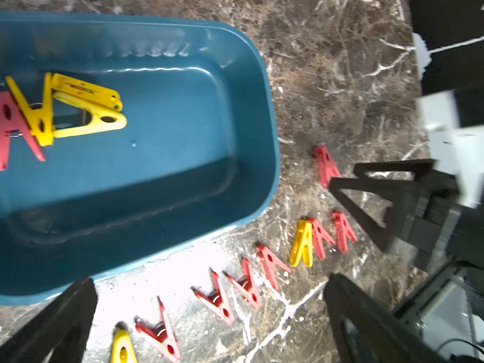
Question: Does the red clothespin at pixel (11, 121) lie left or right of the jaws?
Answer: left

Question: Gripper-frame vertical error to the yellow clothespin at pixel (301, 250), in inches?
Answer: down: 6.2 inches

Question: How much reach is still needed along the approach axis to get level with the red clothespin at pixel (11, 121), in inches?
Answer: 4.3 inches

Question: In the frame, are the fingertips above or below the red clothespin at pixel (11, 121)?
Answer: below

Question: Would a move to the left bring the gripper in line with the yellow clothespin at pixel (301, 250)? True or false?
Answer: false

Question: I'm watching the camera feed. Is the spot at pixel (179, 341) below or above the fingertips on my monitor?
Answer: below

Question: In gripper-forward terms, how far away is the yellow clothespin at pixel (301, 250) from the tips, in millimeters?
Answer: 158 millimeters

